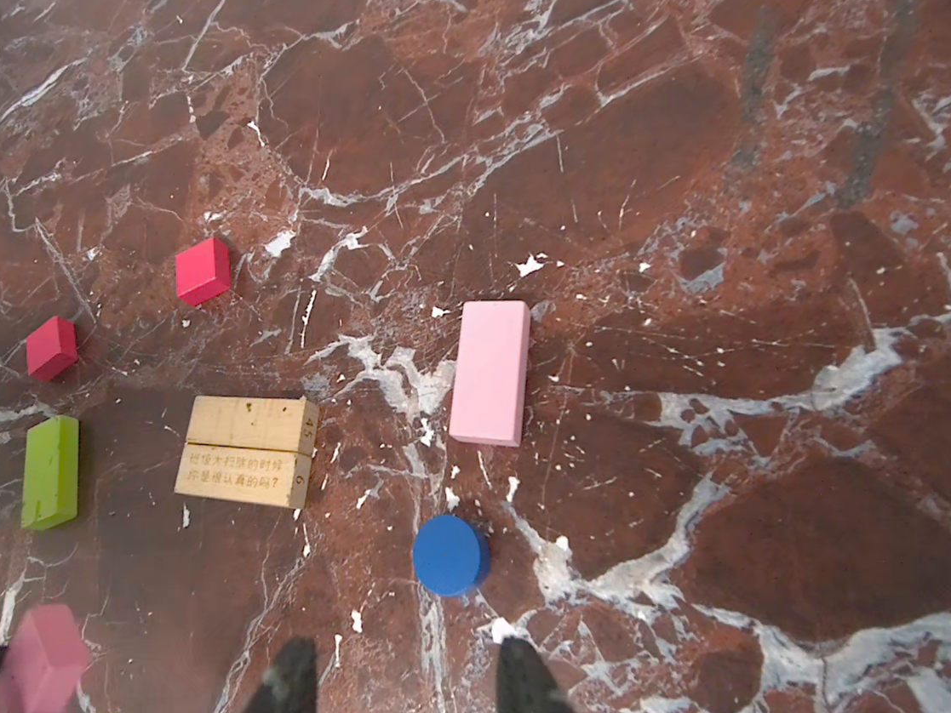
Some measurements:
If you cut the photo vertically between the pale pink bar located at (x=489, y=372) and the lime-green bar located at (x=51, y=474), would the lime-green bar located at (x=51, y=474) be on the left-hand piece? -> yes
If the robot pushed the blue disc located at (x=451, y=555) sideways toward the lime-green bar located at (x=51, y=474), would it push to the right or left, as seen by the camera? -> left
